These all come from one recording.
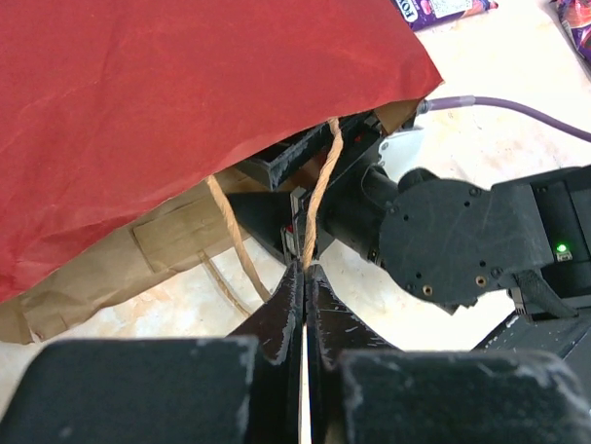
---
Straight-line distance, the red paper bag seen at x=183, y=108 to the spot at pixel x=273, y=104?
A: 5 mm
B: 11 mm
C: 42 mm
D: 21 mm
C

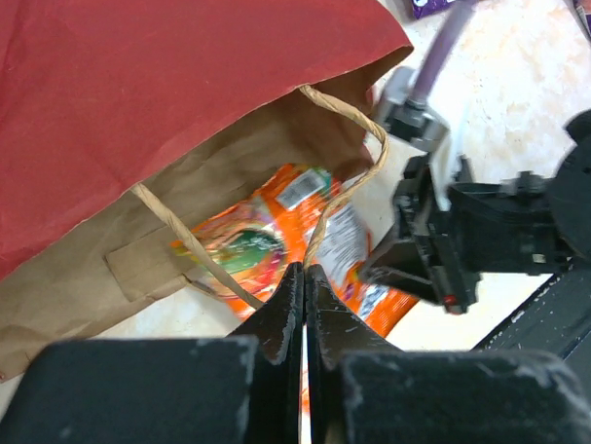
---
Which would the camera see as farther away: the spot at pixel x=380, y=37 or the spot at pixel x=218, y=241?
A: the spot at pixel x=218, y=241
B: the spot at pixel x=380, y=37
A

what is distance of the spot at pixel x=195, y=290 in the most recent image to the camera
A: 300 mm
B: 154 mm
A

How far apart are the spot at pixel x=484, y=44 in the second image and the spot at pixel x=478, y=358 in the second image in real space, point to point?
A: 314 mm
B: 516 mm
B

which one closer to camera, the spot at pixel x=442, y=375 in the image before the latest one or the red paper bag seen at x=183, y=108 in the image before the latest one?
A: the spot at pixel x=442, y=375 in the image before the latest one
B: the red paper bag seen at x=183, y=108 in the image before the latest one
A

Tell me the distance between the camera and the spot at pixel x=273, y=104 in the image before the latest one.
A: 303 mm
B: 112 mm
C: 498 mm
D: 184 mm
D

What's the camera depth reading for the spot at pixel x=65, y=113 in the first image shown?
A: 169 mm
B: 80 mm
A

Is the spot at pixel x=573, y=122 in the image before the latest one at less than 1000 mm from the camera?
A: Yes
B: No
A

